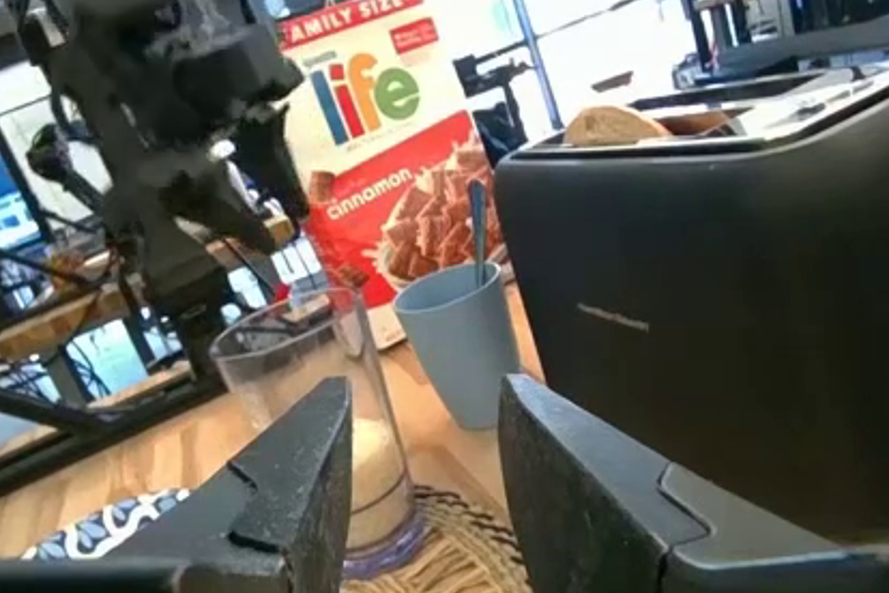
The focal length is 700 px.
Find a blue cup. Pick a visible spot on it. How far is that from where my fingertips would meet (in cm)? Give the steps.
Where the fingertips would meet: pixel (442, 419), depth ≈ 10.9 cm
Blue cup: pixel (447, 331), depth ≈ 45.9 cm
Forward = object depth - fingertip depth = 45.9 - 10.9 = 35.0 cm
Right of the fingertips ≈ 3.7 cm
Down from the fingertips ≈ 0.2 cm
Distance = √(forward² + right² + down²) = √(35.0² + 3.7² + 0.2²) = 35.2 cm
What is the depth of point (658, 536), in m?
0.065
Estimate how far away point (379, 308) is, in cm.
68.9
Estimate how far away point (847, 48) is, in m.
3.010
